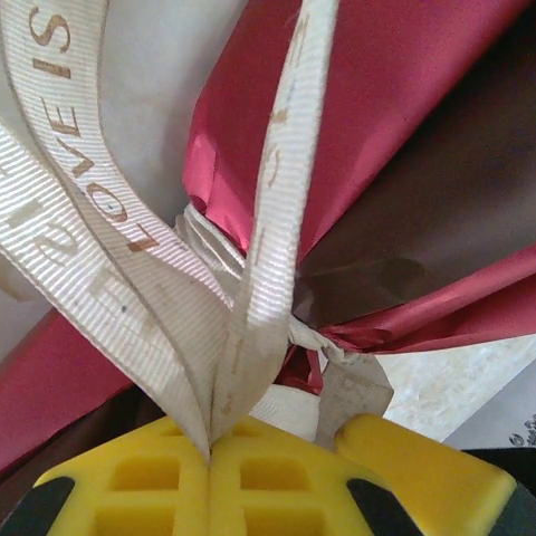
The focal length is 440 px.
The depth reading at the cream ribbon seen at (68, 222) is 8.2 centimetres.
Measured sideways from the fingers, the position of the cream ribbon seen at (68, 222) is 2.7 centimetres to the left.
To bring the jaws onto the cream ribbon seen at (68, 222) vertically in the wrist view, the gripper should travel 4.4 centimetres up.
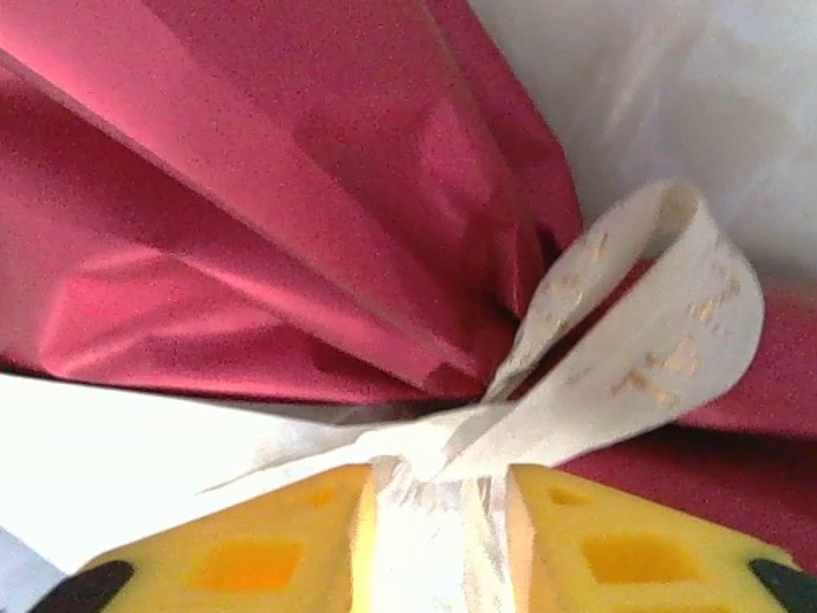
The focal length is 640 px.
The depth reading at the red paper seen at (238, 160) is 8.7 centimetres.
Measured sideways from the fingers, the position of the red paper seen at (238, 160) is 2.8 centimetres to the left.
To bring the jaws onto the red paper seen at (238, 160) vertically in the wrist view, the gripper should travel 4.6 centimetres up.
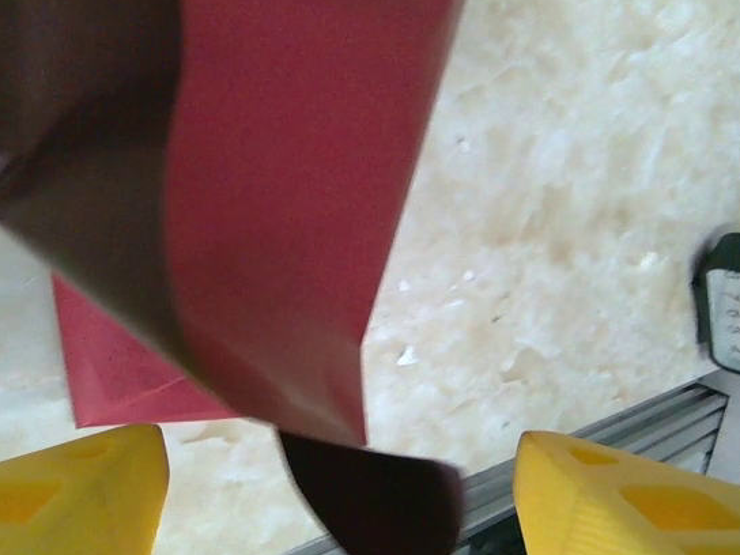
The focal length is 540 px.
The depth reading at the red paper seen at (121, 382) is 20.7 centimetres.
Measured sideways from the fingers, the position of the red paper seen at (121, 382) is 8.6 centimetres to the left.
